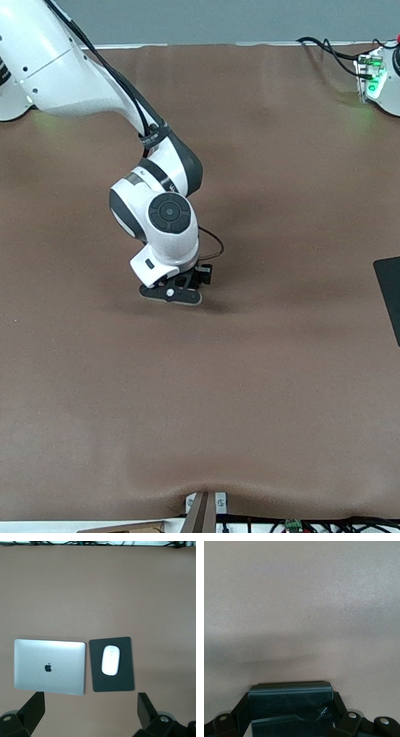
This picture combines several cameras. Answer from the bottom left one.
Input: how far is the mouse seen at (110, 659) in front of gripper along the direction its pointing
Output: About 0.423 m along the axis.
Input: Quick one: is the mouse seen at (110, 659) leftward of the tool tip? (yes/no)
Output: No.
